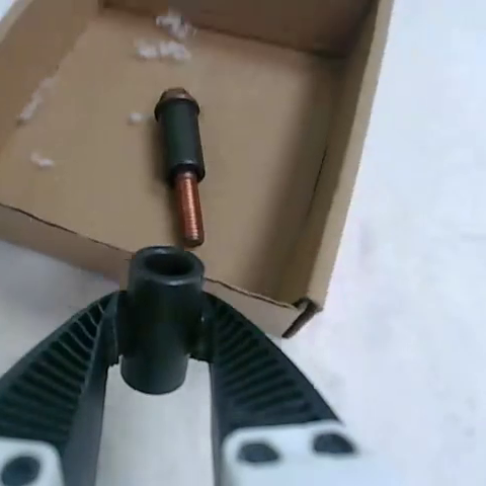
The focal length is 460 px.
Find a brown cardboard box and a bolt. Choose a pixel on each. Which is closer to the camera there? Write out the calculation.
Brown cardboard box: at (281, 71), depth ≈ 24.3 cm
Bolt: at (178, 108), depth ≈ 21.2 cm
Comparison: 21.2 < 24.3
Answer: bolt
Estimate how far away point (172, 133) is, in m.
0.207
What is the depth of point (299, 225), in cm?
20.0
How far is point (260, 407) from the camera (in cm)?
8.7
